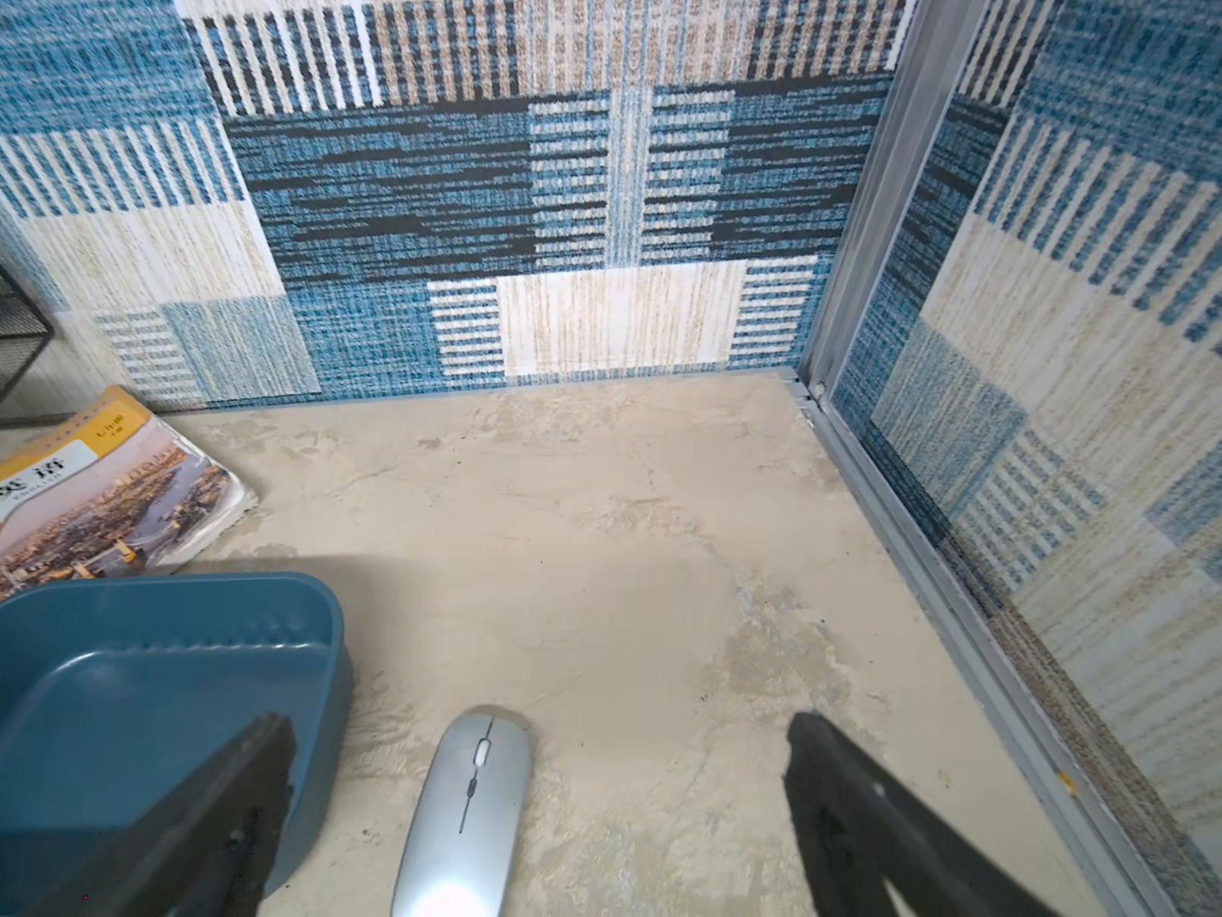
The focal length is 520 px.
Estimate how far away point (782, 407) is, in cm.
52.3
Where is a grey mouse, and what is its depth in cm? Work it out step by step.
Position in the image: (468, 810)
Opposite edges: (416, 809), (516, 833)
Size in pixels = √((516 − 416)² + (833 − 809)²) = 103 px
Actual size ≈ 5.6 cm
Distance = focal length × actual size / size in pixels = 520 × 5.6 / 103 = 28.3 cm
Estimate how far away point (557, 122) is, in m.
0.440
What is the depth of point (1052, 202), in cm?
33.1
